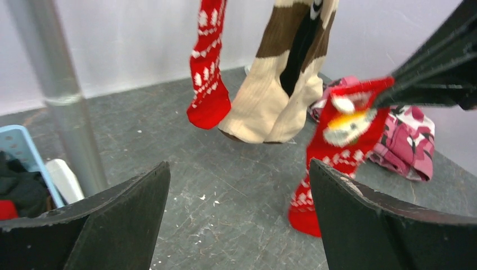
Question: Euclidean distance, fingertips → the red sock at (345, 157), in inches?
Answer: 6.7 inches

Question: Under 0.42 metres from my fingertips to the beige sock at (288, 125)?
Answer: yes

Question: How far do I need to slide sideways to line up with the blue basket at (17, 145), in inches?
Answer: left: 13.2 inches

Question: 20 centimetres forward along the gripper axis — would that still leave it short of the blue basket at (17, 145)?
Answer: no

